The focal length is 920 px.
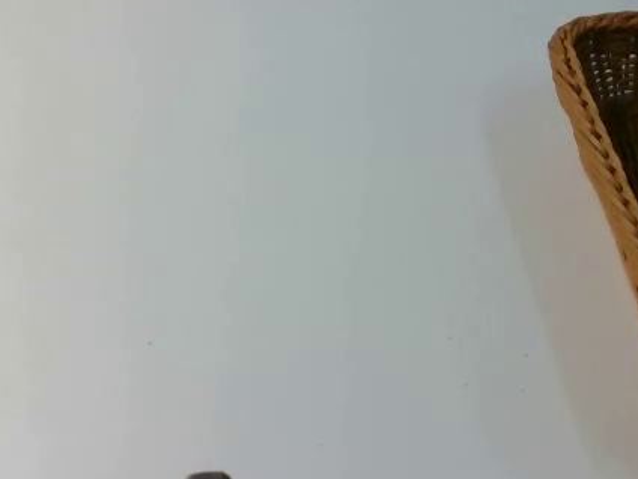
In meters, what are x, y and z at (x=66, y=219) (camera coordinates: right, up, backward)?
(-0.155, 0.013, -0.563)

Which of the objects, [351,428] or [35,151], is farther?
[35,151]

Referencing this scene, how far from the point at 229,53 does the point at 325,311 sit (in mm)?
255

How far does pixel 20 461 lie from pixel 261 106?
0.974 ft

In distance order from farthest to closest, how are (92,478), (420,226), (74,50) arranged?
(74,50) → (420,226) → (92,478)

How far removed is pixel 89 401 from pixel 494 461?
0.672ft

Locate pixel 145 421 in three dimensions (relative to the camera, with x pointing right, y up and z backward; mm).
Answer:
(-88, -92, -462)

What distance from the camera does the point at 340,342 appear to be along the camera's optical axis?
19.46 inches

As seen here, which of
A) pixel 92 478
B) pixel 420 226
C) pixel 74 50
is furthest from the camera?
pixel 74 50

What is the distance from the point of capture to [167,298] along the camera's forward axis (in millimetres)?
517

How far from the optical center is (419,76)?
656 millimetres

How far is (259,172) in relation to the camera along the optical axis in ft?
1.933

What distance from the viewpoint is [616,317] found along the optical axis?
504mm

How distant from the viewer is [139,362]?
487mm

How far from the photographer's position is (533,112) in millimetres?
626

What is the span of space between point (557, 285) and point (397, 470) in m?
0.149

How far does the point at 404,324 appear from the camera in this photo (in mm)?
503

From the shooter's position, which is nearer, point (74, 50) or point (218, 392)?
point (218, 392)

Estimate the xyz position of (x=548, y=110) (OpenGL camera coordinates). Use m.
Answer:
(0.151, 0.085, -0.625)

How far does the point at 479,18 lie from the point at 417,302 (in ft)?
0.920

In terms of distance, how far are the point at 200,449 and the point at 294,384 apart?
5.9 cm

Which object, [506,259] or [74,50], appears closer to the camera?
[506,259]

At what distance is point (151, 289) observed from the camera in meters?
0.522
